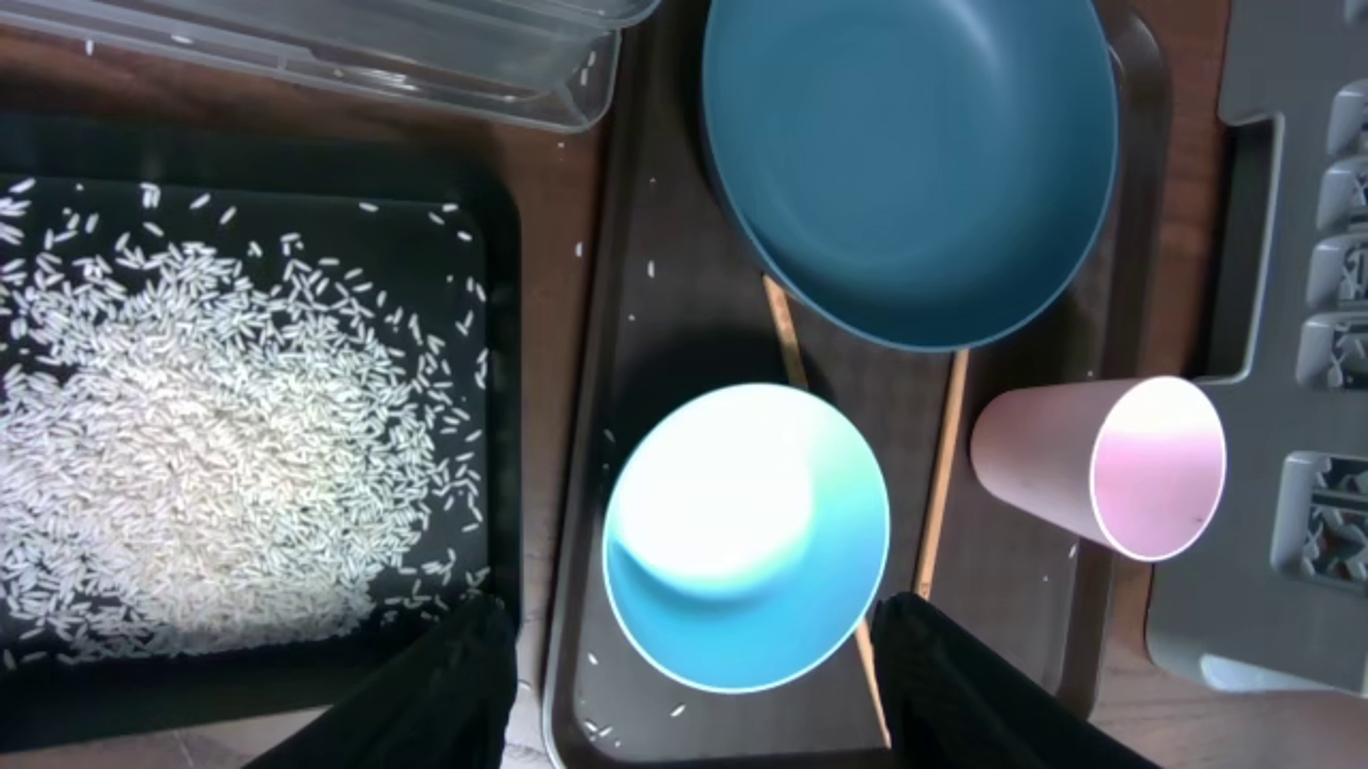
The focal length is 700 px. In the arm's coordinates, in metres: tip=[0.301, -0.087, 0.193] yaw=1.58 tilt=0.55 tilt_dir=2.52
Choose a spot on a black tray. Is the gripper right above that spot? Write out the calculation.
Black tray: at (291, 180)
Going straight down, the gripper lands at: (521, 461)
Gap right in the image ≈ -0.082 m
Gap up in the image ≈ 0.105 m
Image right, in the arm's axes = (cos(yaw), sin(yaw)) = (cos(1.58), sin(1.58)) = (-0.009, 1.000)
Image up, in the arm's axes = (-sin(yaw), cos(yaw)) = (-1.000, -0.009)
Move = gap right * image right + gap up * image up = -0.082 * (-0.009, 1.000) + 0.105 * (-1.000, -0.009) = (-0.104, -0.083) m
New position = tip + move = (0.301, -0.087) + (-0.104, -0.083) = (0.197, -0.170) m
Length of the move = sqrt((-0.104)^2 + (-0.083)^2) = 0.133 m
Lined up (within 0.02 m)? 0.133 >= 0.02, so no
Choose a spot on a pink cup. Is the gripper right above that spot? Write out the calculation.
Pink cup: at (1080, 473)
Going straight down, the gripper lands at: (521, 461)
Gap right in the image ≈ 0.209 m
Gap up in the image ≈ -0.003 m
Image right, in the arm's axes = (cos(yaw), sin(yaw)) = (cos(1.58), sin(1.58)) = (-0.009, 1.000)
Image up, in the arm's axes = (-sin(yaw), cos(yaw)) = (-1.000, -0.009)
Move = gap right * image right + gap up * image up = 0.209 * (-0.009, 1.000) + (-0.003) * (-1.000, -0.009) = (0.001, 0.209) m
New position = tip + move = (0.301, -0.087) + (0.001, 0.209) = (0.302, 0.122) m
Length of the move = sqrt(0.001^2 + 0.209^2) = 0.209 m
Lined up (within 0.02 m)? 0.209 >= 0.02, so no
